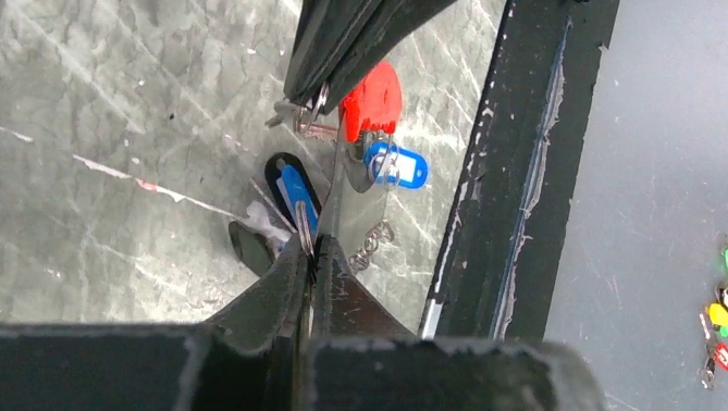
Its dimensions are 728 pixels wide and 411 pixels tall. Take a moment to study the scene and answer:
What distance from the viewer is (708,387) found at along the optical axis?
0.538 m

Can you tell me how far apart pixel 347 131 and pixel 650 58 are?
44.1 centimetres

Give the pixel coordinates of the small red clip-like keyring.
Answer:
(373,95)

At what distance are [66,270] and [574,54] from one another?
1.294 ft

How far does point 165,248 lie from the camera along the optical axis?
21.8cm

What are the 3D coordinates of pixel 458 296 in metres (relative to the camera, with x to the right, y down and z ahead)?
(0.064, 0.061, 0.325)

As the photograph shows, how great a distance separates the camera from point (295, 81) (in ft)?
0.442

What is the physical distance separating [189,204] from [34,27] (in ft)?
0.328

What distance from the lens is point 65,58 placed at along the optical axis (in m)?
0.194

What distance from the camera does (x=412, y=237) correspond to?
0.996ft

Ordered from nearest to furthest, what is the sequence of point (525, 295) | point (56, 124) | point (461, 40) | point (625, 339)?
point (56, 124) → point (461, 40) → point (525, 295) → point (625, 339)

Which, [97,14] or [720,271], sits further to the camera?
[720,271]

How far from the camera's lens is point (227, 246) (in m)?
0.235

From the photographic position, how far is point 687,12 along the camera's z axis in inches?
20.33

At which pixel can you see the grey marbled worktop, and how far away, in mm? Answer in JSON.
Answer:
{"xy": [42, 90], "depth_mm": 189}

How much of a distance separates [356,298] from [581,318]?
0.363 m

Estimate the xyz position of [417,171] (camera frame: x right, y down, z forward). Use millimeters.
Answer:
(33, -22, 299)

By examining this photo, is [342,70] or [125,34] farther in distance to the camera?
[125,34]

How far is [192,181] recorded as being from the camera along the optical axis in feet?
0.738
